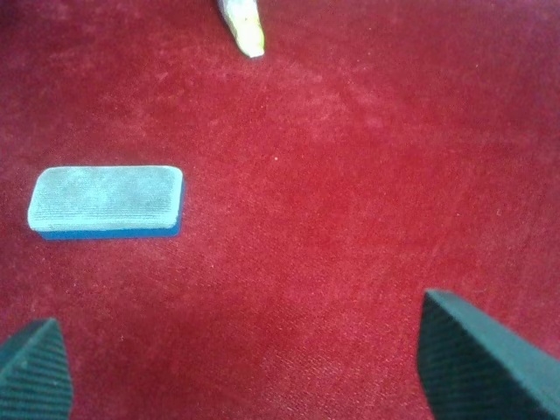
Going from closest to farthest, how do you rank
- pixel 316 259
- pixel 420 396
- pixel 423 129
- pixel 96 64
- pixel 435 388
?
pixel 435 388 < pixel 420 396 < pixel 316 259 < pixel 423 129 < pixel 96 64

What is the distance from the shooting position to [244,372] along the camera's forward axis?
34.5 cm

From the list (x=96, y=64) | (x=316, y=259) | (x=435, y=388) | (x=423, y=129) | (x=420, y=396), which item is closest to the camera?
(x=435, y=388)

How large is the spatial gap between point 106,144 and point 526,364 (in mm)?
416

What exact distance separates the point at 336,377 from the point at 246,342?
0.063 meters

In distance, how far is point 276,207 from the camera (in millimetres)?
406

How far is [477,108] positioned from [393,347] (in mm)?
218

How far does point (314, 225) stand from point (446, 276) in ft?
0.326

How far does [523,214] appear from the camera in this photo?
392 mm

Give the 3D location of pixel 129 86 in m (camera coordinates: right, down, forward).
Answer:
(-0.137, -0.119, 0.478)

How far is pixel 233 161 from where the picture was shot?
43.0 cm

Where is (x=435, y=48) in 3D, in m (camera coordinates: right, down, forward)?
(0.134, -0.154, 0.483)

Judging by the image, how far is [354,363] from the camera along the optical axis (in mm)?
344

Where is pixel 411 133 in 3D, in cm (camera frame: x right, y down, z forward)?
(10.3, -7.1, 43.6)

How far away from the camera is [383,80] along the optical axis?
467 millimetres

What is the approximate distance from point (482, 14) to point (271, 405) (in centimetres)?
39.9

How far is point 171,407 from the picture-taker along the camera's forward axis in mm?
336

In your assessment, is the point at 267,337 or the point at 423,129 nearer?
the point at 267,337

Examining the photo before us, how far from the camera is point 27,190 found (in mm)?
425

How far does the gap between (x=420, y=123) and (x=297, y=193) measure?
0.395 ft

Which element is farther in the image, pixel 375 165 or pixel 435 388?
pixel 375 165

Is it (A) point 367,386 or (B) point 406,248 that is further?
(B) point 406,248

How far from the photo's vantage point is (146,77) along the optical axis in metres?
0.482
